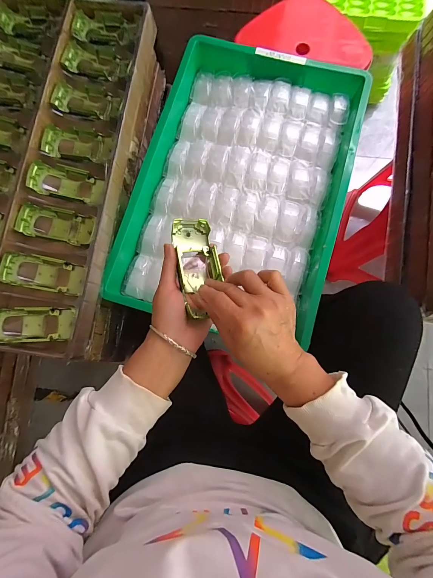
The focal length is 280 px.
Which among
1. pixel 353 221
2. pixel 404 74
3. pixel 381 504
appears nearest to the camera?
pixel 381 504

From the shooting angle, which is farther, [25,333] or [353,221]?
[353,221]

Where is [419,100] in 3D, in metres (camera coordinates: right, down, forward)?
(0.421, -0.390, 0.580)

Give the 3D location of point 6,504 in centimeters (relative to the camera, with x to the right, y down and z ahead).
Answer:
(-18.8, 19.3, 25.1)

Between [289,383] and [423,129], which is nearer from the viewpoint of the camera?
[289,383]

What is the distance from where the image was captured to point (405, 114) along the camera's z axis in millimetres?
612

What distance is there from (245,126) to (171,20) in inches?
27.23

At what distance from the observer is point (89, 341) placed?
45.5 cm

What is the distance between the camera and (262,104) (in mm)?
563

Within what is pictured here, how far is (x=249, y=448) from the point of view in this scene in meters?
0.430

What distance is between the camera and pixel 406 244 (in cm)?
53.9

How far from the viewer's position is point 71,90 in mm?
520

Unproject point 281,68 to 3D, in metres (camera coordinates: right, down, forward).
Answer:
(0.130, -0.444, 0.562)

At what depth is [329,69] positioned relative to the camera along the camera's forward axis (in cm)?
54.2

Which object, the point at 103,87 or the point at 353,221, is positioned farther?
the point at 353,221

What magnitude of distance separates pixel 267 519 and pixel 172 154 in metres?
0.592

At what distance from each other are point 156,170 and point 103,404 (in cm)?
43.1

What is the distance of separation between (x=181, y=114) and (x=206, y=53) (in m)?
0.134

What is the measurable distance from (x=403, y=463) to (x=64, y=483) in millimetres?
316

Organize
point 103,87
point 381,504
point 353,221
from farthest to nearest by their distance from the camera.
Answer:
point 353,221
point 103,87
point 381,504

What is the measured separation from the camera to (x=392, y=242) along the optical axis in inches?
22.71

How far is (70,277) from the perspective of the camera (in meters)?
0.469

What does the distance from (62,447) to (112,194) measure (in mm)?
371
